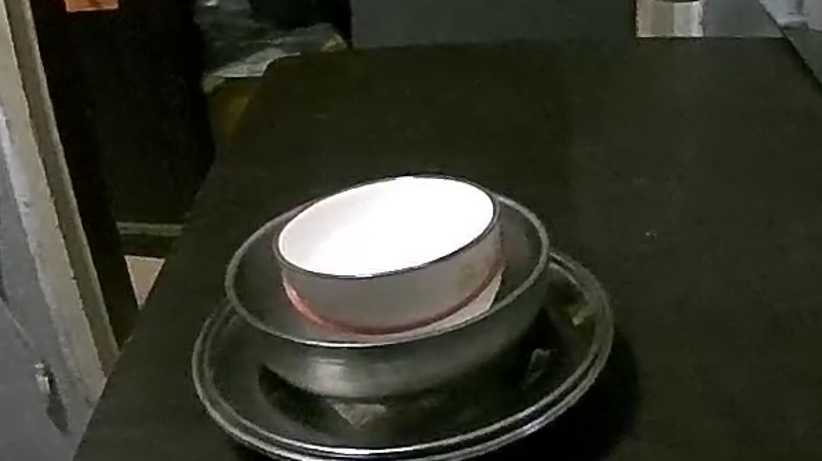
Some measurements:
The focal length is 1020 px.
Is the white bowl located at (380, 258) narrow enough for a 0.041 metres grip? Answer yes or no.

No.

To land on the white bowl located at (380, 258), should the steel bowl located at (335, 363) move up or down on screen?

Up.

